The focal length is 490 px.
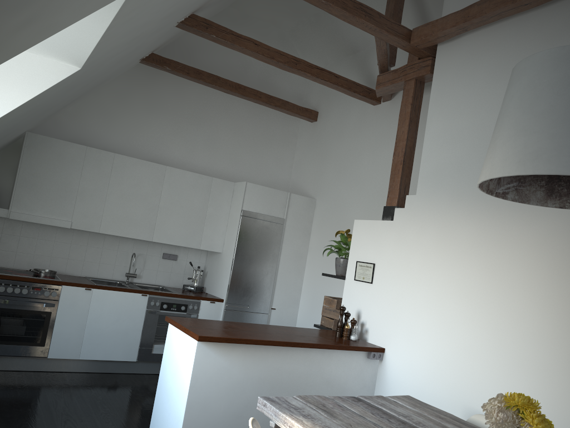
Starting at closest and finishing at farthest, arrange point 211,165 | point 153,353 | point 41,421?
point 41,421, point 153,353, point 211,165

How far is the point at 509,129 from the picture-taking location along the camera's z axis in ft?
6.27

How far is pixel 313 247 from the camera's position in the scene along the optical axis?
6.45 meters

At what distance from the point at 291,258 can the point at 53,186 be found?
2.92 meters

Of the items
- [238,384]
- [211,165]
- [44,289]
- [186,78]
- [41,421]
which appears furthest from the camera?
[211,165]

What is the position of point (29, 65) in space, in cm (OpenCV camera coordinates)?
(-171, -99, 330)

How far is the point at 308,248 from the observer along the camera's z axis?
6.52 metres

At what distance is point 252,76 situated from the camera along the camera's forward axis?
22.7 ft

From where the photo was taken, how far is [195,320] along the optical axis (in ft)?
12.8

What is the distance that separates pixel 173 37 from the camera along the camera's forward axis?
5.78 metres

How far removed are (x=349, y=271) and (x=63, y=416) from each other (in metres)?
2.72

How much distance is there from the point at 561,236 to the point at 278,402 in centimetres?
200

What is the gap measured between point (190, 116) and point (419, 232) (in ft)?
12.0

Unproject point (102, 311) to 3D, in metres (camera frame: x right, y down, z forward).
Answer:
(-1.93, 1.03, 5.20)

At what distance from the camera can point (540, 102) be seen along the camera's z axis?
1822 millimetres

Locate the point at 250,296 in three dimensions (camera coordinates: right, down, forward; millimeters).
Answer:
(-420, 1015, 6061)

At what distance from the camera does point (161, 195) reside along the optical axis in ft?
19.0

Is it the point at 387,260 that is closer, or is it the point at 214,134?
the point at 387,260

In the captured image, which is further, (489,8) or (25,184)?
(25,184)

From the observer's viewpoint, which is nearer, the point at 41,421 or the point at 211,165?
the point at 41,421

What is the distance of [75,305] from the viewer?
199 inches

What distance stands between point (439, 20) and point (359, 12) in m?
0.65

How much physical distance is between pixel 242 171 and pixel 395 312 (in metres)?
3.43
